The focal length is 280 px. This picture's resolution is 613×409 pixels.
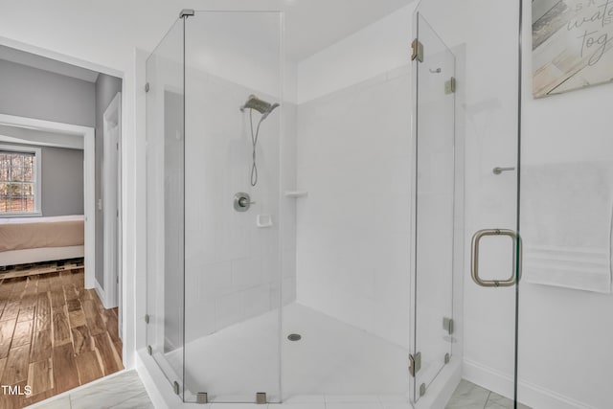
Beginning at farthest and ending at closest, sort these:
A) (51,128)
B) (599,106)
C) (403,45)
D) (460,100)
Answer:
(51,128), (403,45), (460,100), (599,106)

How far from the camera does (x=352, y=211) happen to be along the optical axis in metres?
2.41

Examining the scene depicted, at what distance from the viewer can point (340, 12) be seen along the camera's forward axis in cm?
208

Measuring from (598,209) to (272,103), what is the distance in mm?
1505

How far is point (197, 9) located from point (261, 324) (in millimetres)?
2083

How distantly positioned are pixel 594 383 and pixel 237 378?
1570 mm

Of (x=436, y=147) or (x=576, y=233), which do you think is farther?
(x=436, y=147)

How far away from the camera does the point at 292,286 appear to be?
286 cm

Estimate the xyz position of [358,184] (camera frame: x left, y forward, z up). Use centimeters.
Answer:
(-44, 236, 17)

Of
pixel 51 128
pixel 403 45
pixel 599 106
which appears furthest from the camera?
pixel 51 128

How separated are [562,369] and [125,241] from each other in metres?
2.37

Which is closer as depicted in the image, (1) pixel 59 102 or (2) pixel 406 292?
(2) pixel 406 292

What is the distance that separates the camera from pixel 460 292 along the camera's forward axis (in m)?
1.41

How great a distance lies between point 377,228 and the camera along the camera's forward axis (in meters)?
2.24

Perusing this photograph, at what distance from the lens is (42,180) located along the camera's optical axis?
5.39 metres

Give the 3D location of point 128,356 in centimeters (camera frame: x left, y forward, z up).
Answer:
(116, 185, -100)

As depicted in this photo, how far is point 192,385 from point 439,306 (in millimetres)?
1328

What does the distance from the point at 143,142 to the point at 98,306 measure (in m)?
2.09

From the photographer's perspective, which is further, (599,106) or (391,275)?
(391,275)

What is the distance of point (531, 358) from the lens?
1.11 m

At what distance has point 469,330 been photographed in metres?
1.33

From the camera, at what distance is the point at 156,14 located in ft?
6.01

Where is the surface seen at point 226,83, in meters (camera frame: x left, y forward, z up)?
(0.43, 1.51, 0.64)
